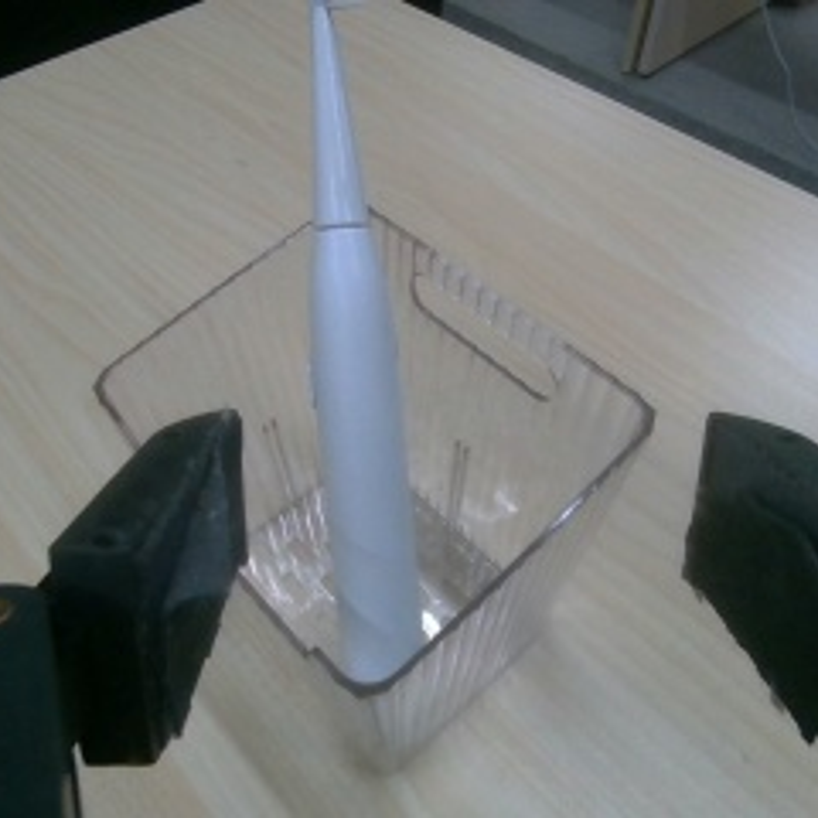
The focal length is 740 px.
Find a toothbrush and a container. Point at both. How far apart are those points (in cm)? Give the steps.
Toothbrush: pixel (356, 410), depth ~ 19.7 cm
Container: pixel (567, 383), depth ~ 18.2 cm
Gap across the image ~ 5.3 cm
Depth gap = 19.7 - 18.2 = 1.5 cm
Distance = sqrt(gap across the image**2 + depth gap**2) = sqrt(5.3**2 + 1.5**2) = 5.5 cm
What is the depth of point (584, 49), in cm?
158.3
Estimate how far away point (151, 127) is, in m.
0.44
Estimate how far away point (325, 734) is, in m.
0.24
